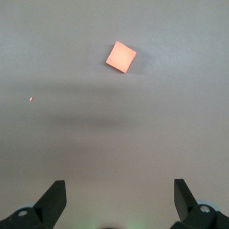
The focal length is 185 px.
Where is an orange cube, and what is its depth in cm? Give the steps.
Pixel: (121, 57)
Edge pixels: (115, 68), (127, 46)
Span in the image = √((127 - 115)² + (68 - 46)²) = 25 px
Actual span ≈ 6.5 cm
Depth = focal length × actual span / span in the image = 185 × 6.5 / 25 = 48.1 cm
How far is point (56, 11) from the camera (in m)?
0.519
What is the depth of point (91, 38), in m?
0.537
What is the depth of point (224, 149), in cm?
61.6
